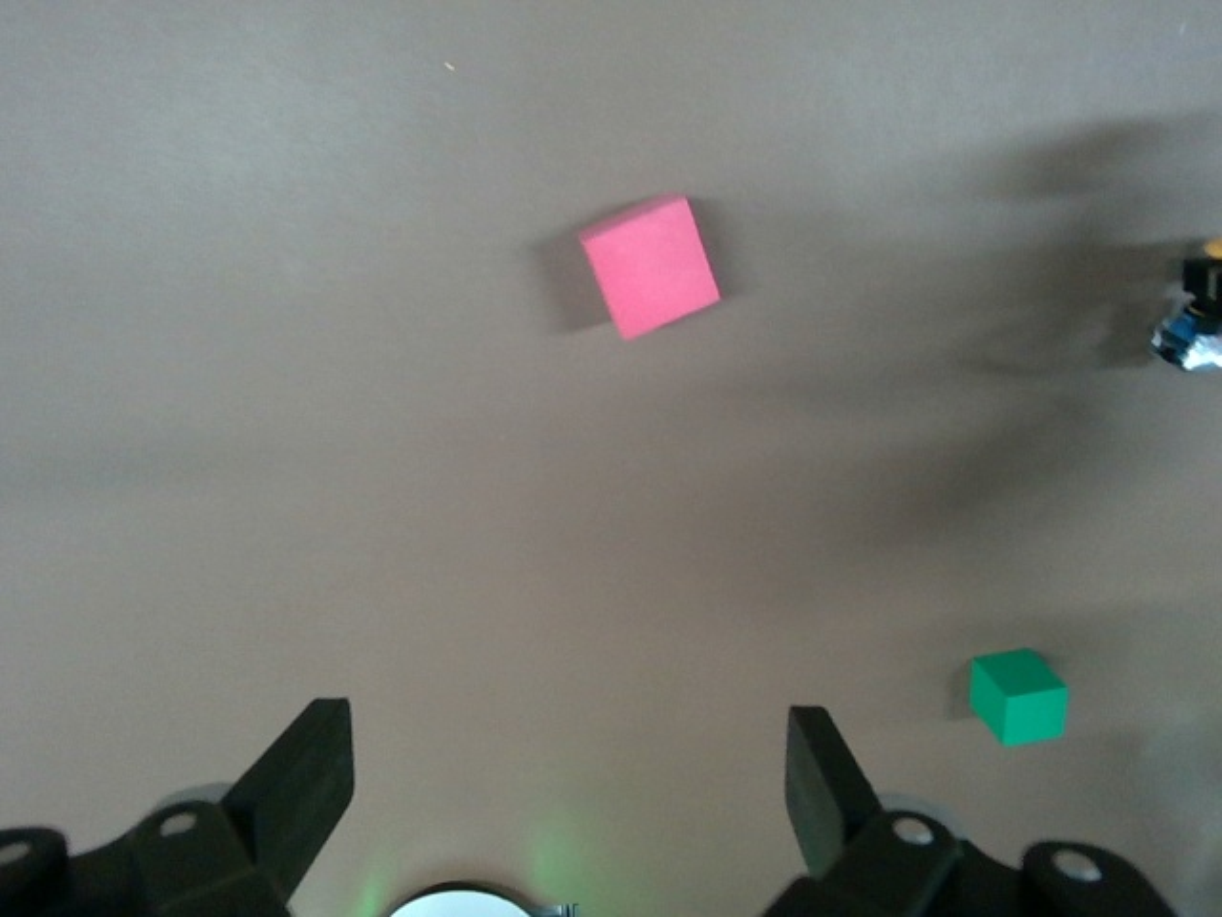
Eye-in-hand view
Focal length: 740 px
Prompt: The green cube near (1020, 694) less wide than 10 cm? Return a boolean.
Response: true

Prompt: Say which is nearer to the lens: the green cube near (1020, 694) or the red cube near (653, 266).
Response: Looking at the green cube near (1020, 694) and the red cube near (653, 266), what sits nearer the lens is the red cube.

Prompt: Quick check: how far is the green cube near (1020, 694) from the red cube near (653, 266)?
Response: A straight line from the green cube near (1020, 694) to the red cube near (653, 266) would be 43.6 cm long.

